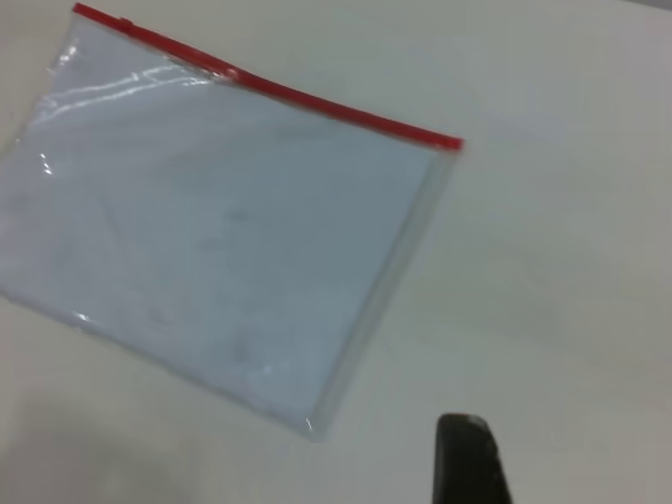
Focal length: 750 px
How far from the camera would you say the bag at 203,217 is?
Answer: 54.1 cm
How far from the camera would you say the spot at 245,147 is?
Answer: 56.3 cm
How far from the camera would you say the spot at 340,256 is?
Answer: 51.6 cm
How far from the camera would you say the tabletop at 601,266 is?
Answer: 49.5 cm
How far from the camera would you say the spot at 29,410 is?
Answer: 48.7 cm
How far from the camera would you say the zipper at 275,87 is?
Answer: 58.2 cm
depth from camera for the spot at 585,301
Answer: 48.5 cm
